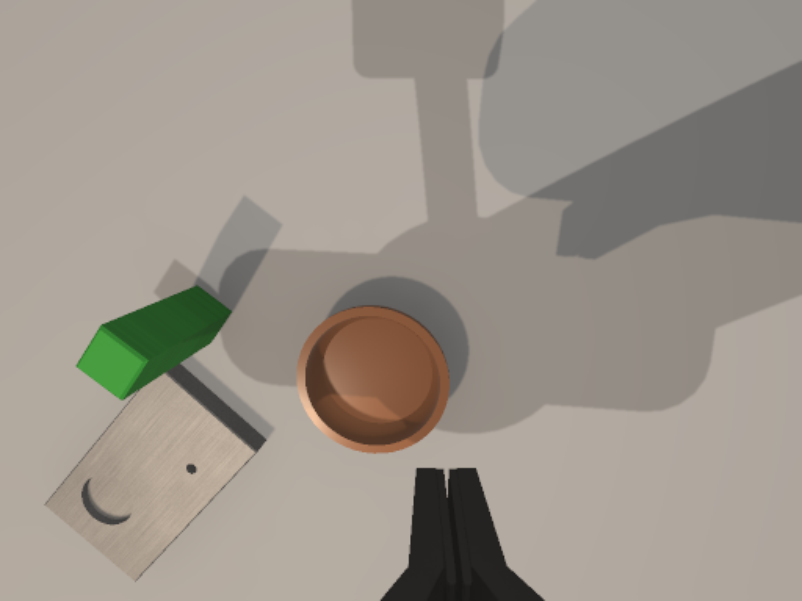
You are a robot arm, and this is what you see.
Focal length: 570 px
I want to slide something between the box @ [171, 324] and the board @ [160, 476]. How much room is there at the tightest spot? 0.015 metres
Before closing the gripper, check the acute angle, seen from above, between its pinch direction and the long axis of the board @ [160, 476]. 48°
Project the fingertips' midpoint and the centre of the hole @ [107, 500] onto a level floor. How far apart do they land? 0.144 metres
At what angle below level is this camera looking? 75°
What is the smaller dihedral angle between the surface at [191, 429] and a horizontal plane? 0°
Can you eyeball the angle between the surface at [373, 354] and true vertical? 90°
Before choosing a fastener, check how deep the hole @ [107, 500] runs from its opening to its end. 0.003 metres
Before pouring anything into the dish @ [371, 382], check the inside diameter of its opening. 0.046 metres
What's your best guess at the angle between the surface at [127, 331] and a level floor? 90°
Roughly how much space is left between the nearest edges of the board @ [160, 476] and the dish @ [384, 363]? 0.027 metres
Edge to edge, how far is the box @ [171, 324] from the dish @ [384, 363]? 0.030 metres
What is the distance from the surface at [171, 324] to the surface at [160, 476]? 0.074 metres
